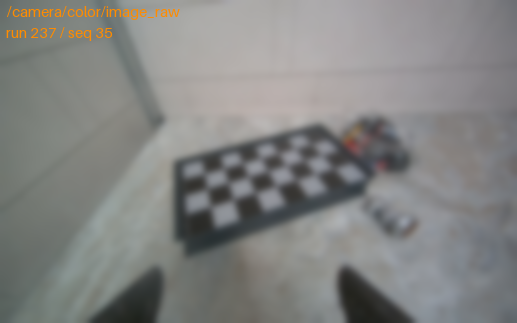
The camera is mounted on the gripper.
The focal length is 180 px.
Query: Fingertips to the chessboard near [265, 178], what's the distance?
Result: 14.9cm
